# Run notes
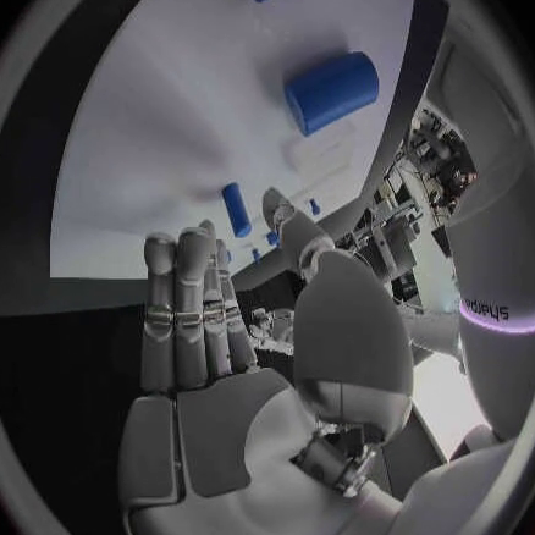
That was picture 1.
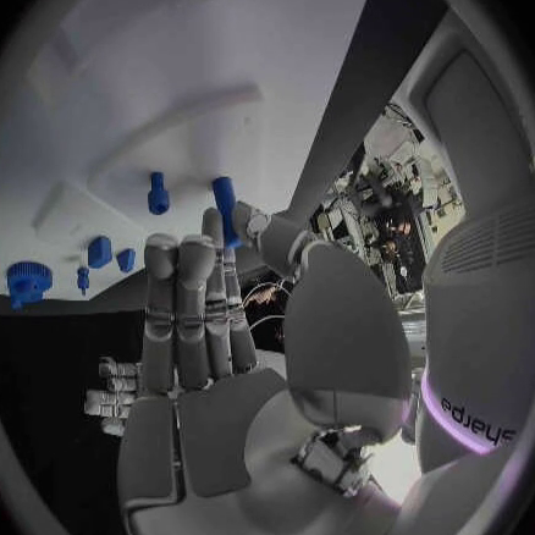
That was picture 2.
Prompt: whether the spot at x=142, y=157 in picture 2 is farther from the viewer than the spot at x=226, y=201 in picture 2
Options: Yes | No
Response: No

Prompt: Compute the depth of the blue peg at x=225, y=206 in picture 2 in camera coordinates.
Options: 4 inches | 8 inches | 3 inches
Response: 4 inches

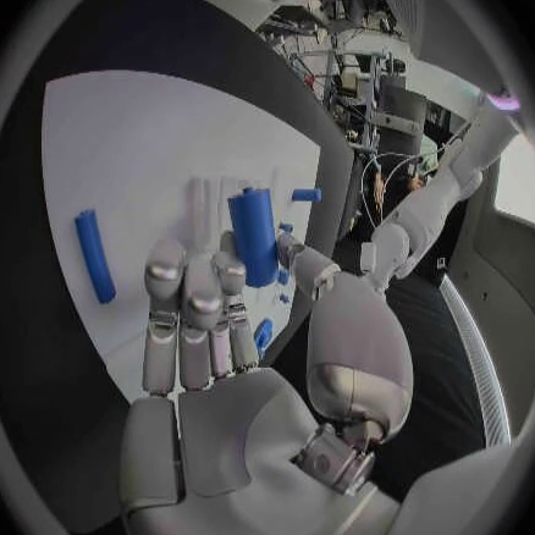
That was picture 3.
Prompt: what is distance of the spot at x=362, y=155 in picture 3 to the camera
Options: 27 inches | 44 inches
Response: 44 inches

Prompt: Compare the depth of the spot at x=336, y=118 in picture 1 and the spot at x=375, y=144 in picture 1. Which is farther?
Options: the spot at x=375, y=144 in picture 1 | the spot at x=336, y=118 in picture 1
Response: the spot at x=375, y=144 in picture 1

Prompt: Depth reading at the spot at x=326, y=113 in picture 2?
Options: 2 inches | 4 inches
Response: 4 inches

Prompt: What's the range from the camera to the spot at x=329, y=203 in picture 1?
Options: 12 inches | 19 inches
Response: 12 inches

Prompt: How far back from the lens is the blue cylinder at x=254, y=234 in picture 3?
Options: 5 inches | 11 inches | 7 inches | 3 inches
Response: 5 inches

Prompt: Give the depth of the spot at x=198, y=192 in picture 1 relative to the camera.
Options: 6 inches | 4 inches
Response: 6 inches

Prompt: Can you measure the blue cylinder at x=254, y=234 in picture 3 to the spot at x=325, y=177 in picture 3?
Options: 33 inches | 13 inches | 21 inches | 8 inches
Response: 13 inches

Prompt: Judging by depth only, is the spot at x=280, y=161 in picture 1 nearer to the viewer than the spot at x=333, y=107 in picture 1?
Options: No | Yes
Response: No

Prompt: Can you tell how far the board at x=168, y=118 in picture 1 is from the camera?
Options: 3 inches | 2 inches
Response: 3 inches

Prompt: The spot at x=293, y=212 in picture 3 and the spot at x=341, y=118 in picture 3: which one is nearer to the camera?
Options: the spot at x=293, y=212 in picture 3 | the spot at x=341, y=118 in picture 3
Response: the spot at x=293, y=212 in picture 3

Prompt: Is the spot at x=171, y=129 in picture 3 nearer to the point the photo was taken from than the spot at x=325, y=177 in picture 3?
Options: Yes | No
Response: Yes

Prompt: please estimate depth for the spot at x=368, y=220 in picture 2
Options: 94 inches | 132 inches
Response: 94 inches

